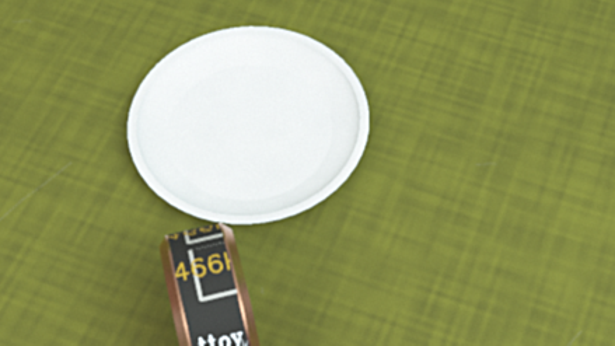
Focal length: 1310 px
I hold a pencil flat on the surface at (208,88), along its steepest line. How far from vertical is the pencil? 90 deg.
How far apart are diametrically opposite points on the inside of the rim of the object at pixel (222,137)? 0.125 m.
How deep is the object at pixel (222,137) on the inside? 0.010 m.
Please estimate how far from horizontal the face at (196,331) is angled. 35 deg.
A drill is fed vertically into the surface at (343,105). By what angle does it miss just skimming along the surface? 64 deg.
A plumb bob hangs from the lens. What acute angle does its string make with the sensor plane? 57 deg.
